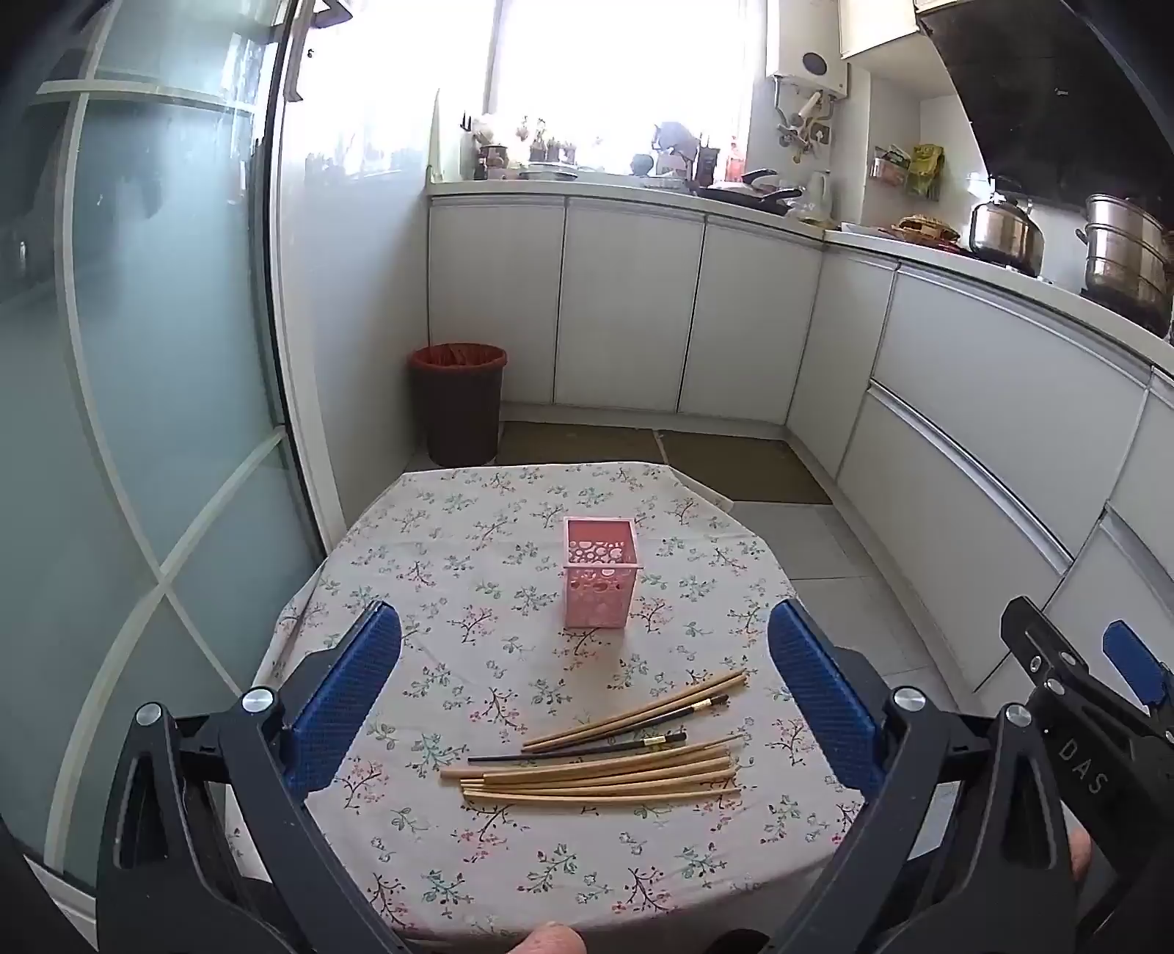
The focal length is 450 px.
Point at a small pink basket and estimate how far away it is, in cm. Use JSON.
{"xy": [601, 564], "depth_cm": 42.9}
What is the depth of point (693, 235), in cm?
114.9
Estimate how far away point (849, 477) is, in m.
1.093
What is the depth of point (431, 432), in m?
1.192
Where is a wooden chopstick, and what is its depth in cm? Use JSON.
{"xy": [609, 726], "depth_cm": 37.5}
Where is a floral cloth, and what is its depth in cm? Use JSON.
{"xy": [462, 551], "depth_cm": 57.4}
